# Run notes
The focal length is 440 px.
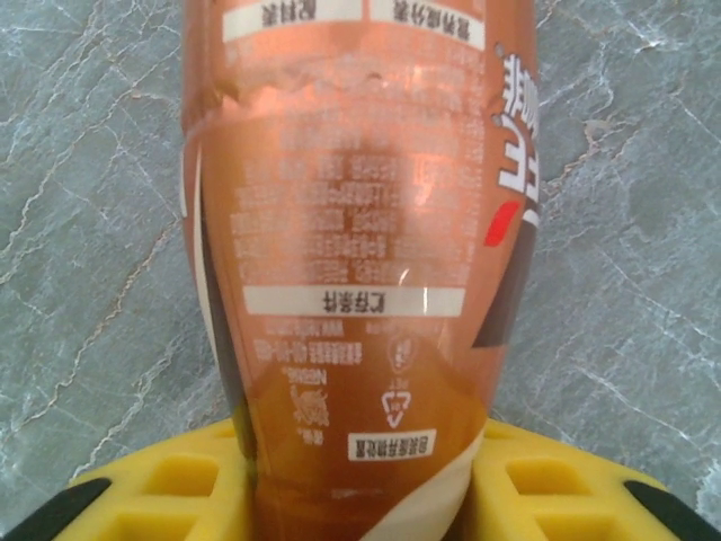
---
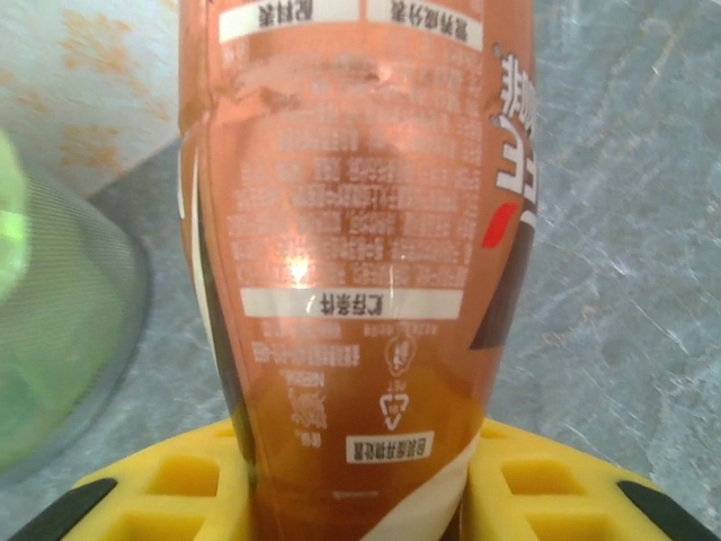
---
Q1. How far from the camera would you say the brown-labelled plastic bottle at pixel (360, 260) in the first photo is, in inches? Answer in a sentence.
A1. From the lens, the brown-labelled plastic bottle at pixel (360, 260) in the first photo is about 2.1 inches away.

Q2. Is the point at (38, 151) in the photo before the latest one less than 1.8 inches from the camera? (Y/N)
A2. N

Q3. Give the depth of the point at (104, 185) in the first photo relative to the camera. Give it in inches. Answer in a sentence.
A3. The estimated depth of the point at (104, 185) in the first photo from the camera is 4.4 inches.

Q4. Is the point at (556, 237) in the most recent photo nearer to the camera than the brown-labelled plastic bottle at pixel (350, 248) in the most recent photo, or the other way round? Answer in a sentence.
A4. Out of the brown-labelled plastic bottle at pixel (350, 248) in the most recent photo and the point at (556, 237) in the most recent photo, closest to the camera is the brown-labelled plastic bottle at pixel (350, 248) in the most recent photo.

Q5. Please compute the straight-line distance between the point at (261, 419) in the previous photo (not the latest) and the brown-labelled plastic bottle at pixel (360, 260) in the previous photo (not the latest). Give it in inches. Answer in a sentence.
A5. The brown-labelled plastic bottle at pixel (360, 260) in the previous photo (not the latest) lies at a distance from the point at (261, 419) in the previous photo (not the latest) of about 1.0 inches.

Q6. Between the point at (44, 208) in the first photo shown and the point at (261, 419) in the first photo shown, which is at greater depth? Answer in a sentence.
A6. Of the two, the point at (44, 208) in the first photo shown and the point at (261, 419) in the first photo shown, the farther is the point at (44, 208) in the first photo shown.

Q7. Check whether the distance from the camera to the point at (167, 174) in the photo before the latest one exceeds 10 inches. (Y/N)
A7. N

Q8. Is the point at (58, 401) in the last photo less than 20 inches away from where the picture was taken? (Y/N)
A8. Y

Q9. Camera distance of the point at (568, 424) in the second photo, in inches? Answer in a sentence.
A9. Measured from the camera, the point at (568, 424) in the second photo is 7.8 inches away.

